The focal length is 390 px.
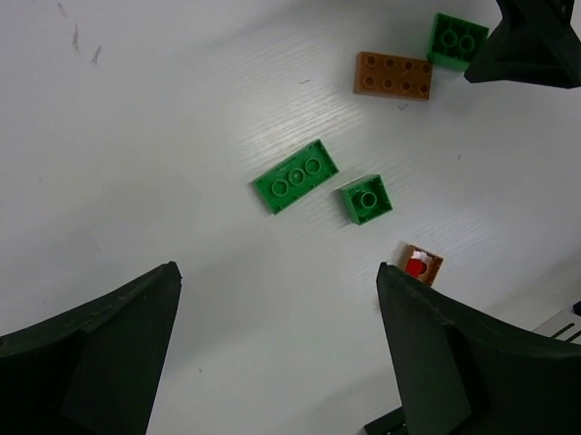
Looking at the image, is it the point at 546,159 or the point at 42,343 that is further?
the point at 546,159

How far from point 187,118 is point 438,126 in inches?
8.33

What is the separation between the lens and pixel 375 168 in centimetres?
32.9

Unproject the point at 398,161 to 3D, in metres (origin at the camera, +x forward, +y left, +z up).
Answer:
(0.333, -0.094, 0.049)

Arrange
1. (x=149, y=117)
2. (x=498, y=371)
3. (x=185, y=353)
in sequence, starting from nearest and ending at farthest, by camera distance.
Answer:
1. (x=498, y=371)
2. (x=149, y=117)
3. (x=185, y=353)

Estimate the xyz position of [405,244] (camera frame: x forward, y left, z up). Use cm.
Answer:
(34.3, -10.3, -2.4)

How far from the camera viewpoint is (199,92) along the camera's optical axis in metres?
0.30

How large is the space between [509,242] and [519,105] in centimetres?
12.7

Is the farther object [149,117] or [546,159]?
[546,159]

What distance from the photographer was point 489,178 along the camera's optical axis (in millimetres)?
350

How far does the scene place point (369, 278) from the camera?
1.117ft

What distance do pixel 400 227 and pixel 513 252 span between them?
4.77 inches

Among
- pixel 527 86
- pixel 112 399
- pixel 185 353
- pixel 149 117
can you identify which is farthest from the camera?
pixel 527 86

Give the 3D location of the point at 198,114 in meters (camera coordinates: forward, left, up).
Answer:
(0.299, 0.071, 0.080)

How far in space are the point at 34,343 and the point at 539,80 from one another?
0.31 meters

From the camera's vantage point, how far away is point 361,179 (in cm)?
31.8

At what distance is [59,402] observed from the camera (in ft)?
0.24

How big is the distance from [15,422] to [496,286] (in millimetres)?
389

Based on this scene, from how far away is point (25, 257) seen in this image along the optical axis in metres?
0.29

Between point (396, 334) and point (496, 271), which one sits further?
point (496, 271)

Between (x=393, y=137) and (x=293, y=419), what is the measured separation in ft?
0.87

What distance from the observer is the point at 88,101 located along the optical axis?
0.935 ft

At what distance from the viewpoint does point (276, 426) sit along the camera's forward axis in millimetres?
341
